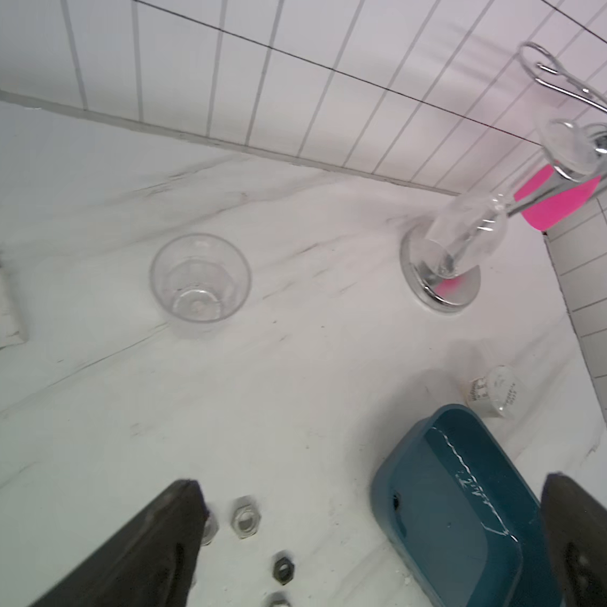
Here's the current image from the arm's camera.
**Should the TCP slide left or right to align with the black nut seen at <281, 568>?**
Left

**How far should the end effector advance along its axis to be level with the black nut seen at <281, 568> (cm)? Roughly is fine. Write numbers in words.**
Thirteen centimetres

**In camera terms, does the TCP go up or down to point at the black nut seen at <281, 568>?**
Down

